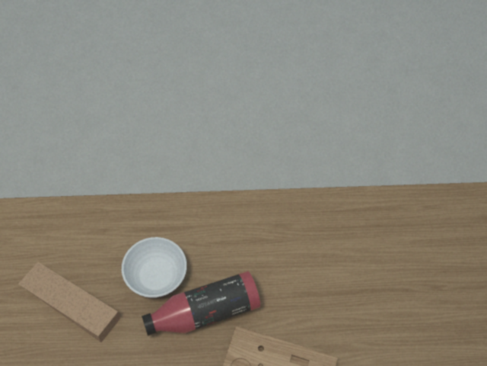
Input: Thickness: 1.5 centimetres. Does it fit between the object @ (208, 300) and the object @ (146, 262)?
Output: No.
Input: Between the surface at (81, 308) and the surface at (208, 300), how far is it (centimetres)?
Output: 18.7 centimetres.
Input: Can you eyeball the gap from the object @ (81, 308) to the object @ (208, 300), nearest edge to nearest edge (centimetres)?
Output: 3.5 centimetres.
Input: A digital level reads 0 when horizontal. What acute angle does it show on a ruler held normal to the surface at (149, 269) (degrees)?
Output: 90°.
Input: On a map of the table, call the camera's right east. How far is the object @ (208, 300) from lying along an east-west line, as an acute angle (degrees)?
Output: 20°.
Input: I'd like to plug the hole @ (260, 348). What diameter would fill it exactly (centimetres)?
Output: 0.9 centimetres.
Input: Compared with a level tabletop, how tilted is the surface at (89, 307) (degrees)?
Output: 10°.
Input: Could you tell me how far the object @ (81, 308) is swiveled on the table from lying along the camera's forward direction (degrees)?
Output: 59°.
